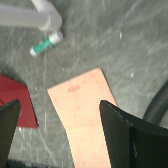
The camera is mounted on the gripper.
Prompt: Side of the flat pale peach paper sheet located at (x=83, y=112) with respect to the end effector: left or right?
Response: Right.

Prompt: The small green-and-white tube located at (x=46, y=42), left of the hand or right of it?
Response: Left.

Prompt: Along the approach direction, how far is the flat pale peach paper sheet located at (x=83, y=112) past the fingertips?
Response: About 79 mm.

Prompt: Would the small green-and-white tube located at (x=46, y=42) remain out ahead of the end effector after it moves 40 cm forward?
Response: No.

